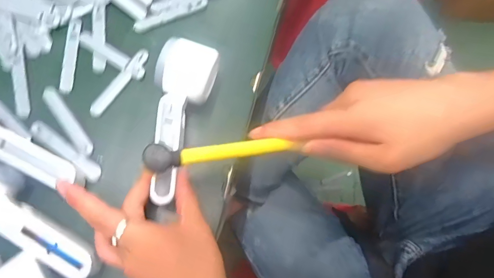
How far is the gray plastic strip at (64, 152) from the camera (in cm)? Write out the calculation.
Edge pixels: (31, 125), (99, 178)
True span ≈ 9.3 cm
Apparent span = √((99 - 31)² + (178 - 125)²) = 86 px
Focal length ≈ 330 px
Distance from the camera = focal length · true span / apparent span = 330 · 9.3 / 86 = 35.7 cm
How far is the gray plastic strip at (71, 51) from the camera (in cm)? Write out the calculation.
Edge pixels: (75, 18), (65, 94)
True span ≈ 9.2 cm
Apparent span = √((75 - 65)² + (94 - 18)²) = 77 px
Distance from the camera = focal length · true span / apparent span = 330 · 9.2 / 77 = 39.4 cm
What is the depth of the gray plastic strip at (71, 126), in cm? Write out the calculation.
Edge pixels: (44, 89), (90, 156)
True span ≈ 9.0 cm
Apparent span = √((90 - 44)² + (156 - 89)²) = 81 px
Distance from the camera = focal length · true span / apparent span = 330 · 9.0 / 81 = 36.7 cm
